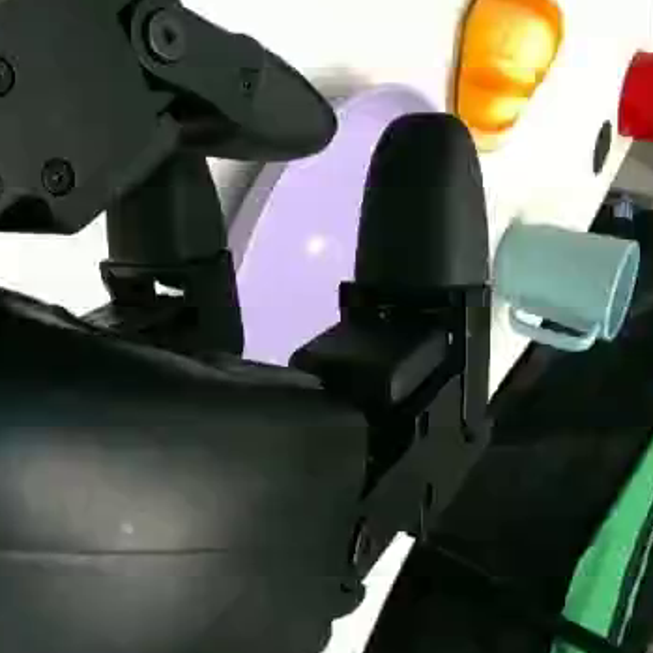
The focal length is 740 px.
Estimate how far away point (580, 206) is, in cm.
76.0
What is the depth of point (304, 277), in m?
0.34
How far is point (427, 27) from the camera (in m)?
0.40
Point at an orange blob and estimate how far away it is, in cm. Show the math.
Location: (506, 53)
Endpoints: (456, 30), (540, 86)
Span in the image = sqrt((540 - 456)^2 + (86 - 30)^2) = 101 px
Real span ≈ 6.1 cm
Distance = focal length * real span / span in the image = 740 * 6.1 / 101 = 44.7 cm
